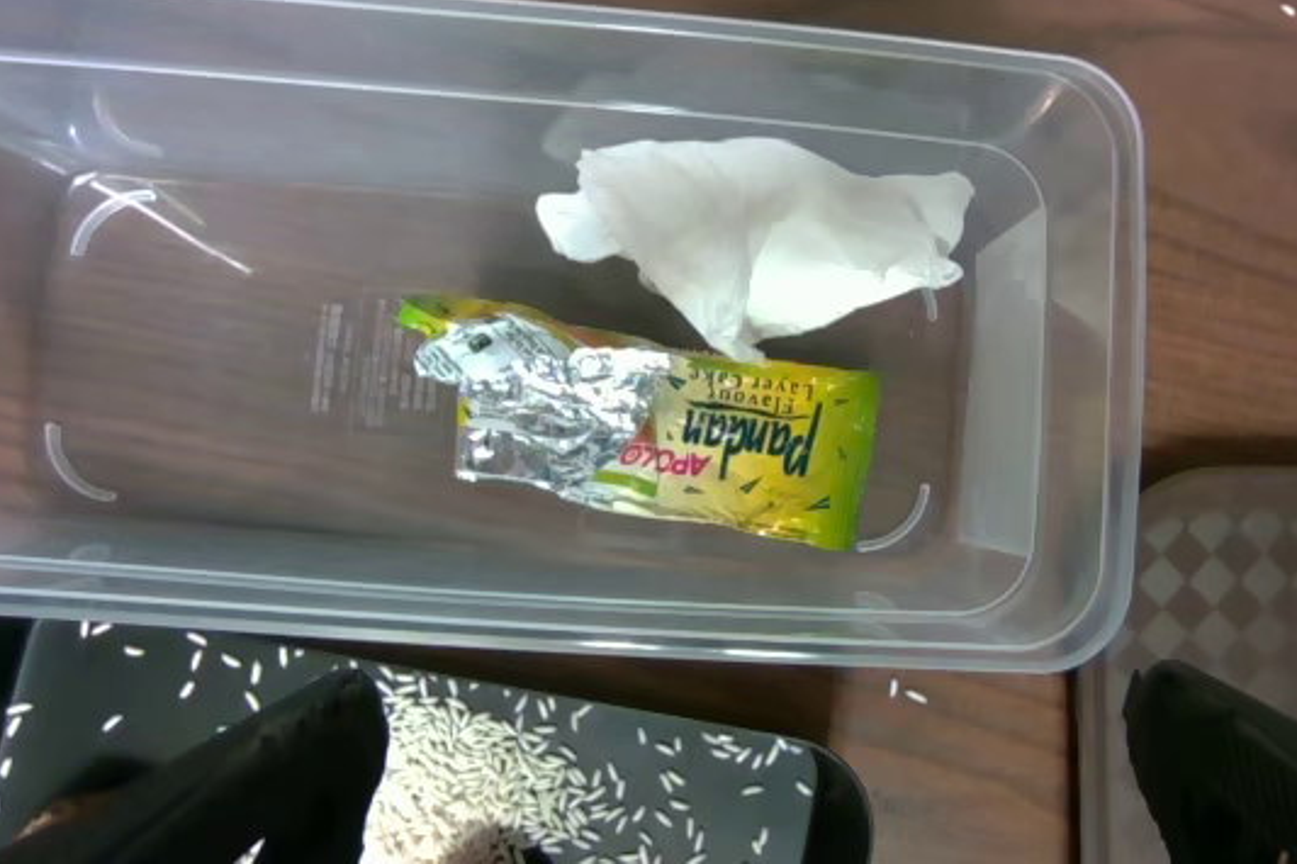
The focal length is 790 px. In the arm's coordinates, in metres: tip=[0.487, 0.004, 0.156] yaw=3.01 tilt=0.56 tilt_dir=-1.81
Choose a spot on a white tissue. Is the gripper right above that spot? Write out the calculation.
White tissue: pixel (777, 242)
Where the gripper would land: (732, 627)
Gap right in the image ~ 0.012 m
Gap up in the image ~ 0.093 m
Image right, in the arm's axes = (cos(yaw), sin(yaw)) = (cos(3.01), sin(3.01)) = (-0.991, 0.131)
Image up, in the arm's axes = (-sin(yaw), cos(yaw)) = (-0.131, -0.991)
Move = gap right * image right + gap up * image up = 0.012 * (-0.991, 0.131) + 0.093 * (-0.131, -0.991) = (-0.024, -0.091) m
New position = tip + move = (0.487, 0.004) + (-0.024, -0.091) = (0.463, -0.087) m
Length of the move = sqrt((-0.024)**2 + (-0.091)**2) = 0.094 m
Lined up (within 0.02 m)? 0.094 >= 0.02, so no
